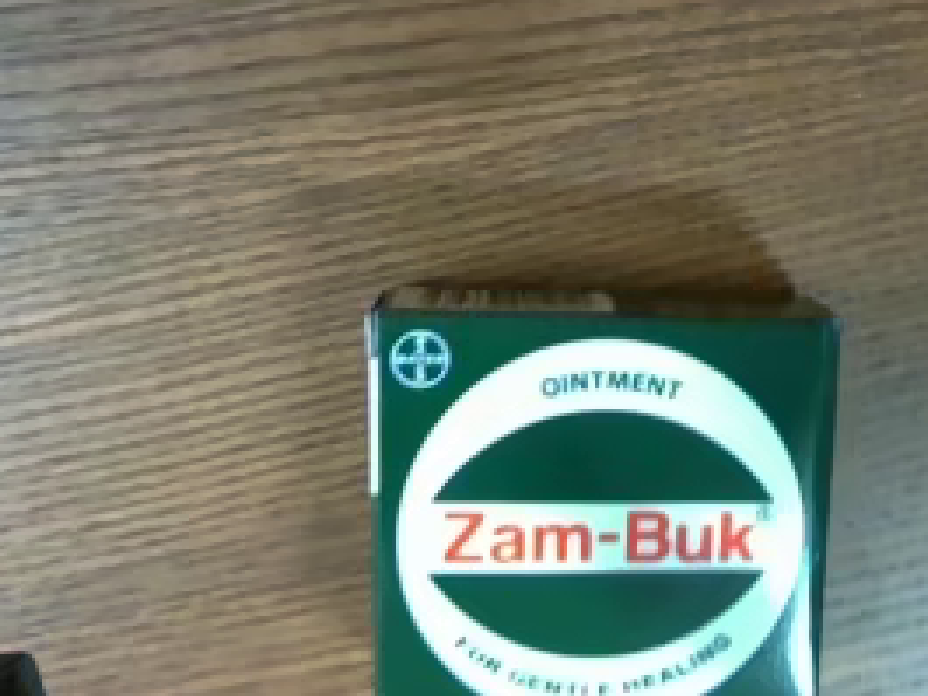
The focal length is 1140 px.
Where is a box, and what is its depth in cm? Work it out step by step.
Position in the image: (604, 428)
Opposite edges: (376, 515), (824, 515)
Span in pixels = 824 - 376 = 448 px
Real span ≈ 6.2 cm
Depth = focal length · real span / span in pixels = 1140 · 6.2 / 448 = 15.8 cm
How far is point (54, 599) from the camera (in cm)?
17.5
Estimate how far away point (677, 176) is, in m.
0.178
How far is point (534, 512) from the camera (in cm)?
15.6
